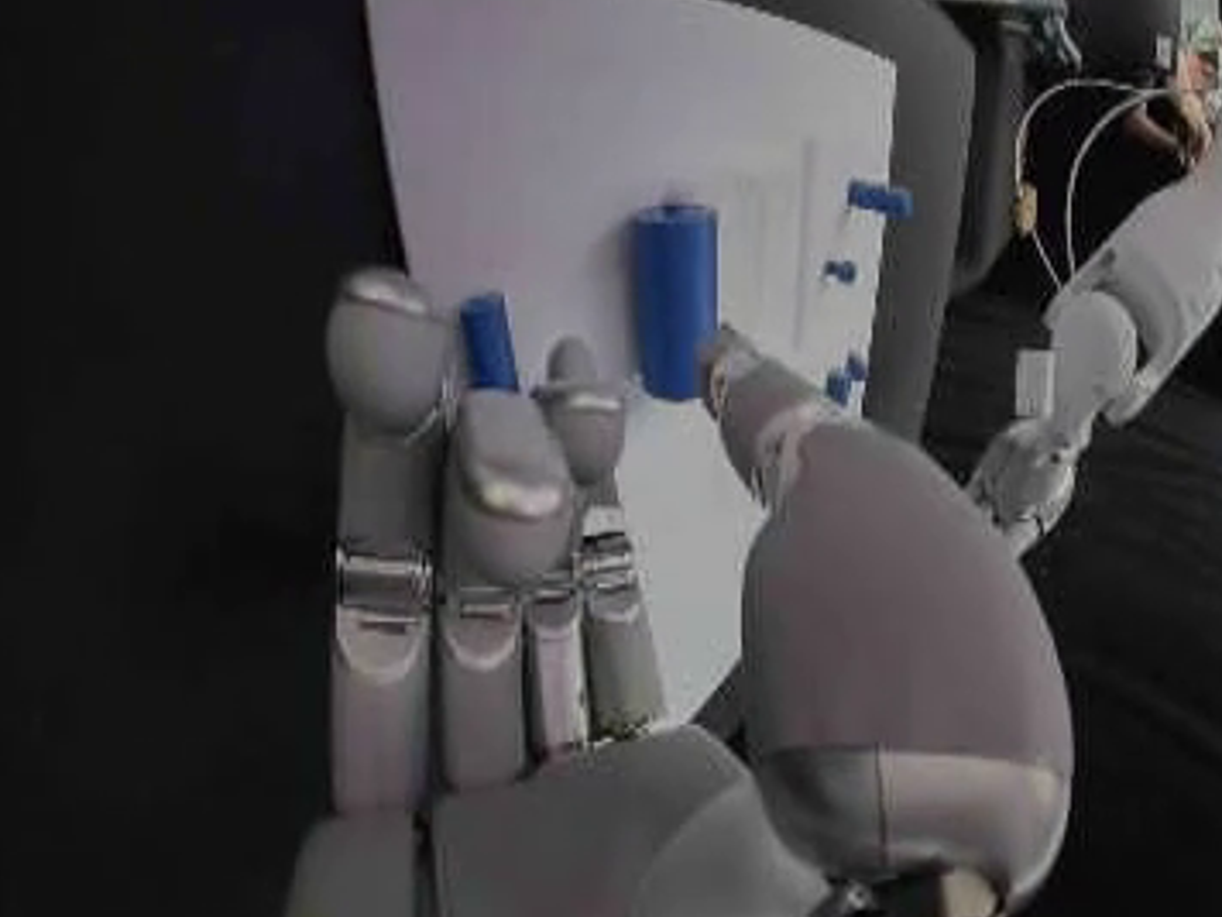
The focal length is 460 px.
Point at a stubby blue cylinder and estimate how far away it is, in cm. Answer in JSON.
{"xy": [677, 245], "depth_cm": 14.8}
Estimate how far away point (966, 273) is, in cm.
126.4
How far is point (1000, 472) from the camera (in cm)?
39.5
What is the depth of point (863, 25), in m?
0.248
